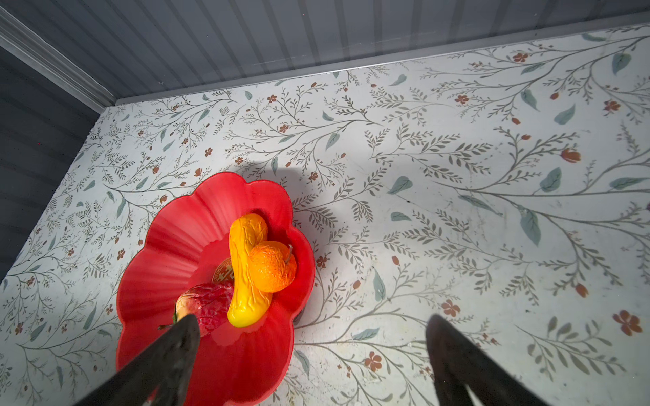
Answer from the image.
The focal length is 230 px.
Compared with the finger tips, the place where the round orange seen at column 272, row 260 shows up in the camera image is higher.
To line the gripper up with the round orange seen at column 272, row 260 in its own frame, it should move 4 centimeters left and 7 centimeters down.
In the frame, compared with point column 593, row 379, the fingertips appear higher.
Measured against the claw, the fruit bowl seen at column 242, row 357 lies left.
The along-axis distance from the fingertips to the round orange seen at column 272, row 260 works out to 12 centimeters.
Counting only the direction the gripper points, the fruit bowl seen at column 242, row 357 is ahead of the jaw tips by 9 centimeters.
